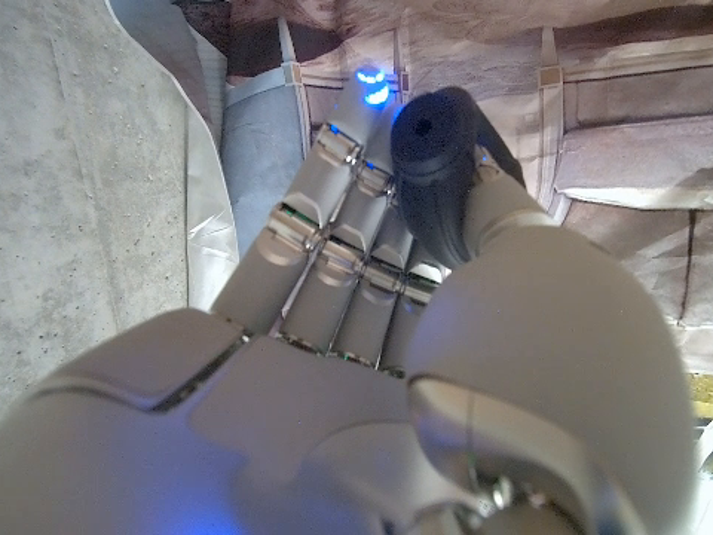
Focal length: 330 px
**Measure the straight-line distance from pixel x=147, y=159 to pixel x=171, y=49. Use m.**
about 0.138 m

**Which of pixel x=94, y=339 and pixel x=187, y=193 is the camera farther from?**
pixel x=187, y=193

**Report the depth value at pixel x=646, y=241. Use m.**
about 0.441 m

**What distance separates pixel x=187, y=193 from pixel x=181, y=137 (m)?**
about 0.080 m

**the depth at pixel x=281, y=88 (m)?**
about 0.497 m

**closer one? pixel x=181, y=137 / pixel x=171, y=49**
pixel x=171, y=49

